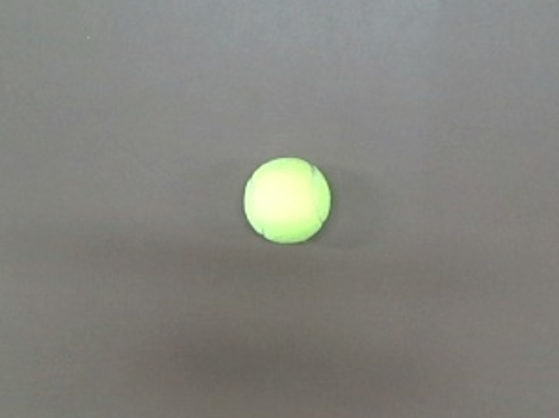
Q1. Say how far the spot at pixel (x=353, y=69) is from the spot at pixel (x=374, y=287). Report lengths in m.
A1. around 0.172 metres

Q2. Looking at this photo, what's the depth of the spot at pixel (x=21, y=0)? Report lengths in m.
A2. around 0.554 metres

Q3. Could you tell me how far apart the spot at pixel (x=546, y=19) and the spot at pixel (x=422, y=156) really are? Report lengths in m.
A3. around 0.136 metres

